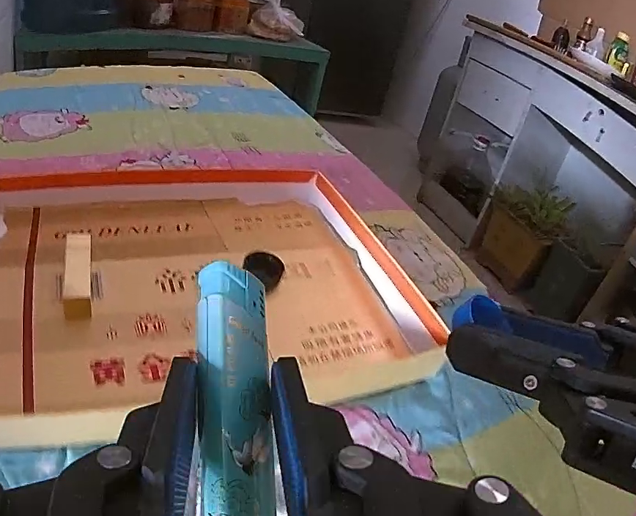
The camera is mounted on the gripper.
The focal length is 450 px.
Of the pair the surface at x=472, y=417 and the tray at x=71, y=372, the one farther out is the surface at x=472, y=417.
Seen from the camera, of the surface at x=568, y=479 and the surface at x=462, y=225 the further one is the surface at x=462, y=225.
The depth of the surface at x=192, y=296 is 29.3 cm.
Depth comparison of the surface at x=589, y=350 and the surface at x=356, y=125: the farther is the surface at x=356, y=125.
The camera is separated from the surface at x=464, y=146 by 163.0 cm.
